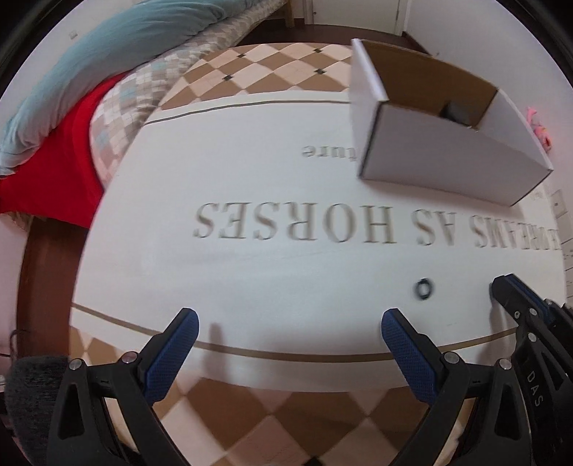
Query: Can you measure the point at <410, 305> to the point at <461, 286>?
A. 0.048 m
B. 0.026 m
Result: A. 0.048 m
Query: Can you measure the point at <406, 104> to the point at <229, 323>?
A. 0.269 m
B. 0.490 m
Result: A. 0.269 m
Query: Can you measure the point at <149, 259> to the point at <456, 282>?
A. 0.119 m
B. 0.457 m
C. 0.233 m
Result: C. 0.233 m
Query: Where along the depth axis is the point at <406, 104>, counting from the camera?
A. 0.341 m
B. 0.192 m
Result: B. 0.192 m
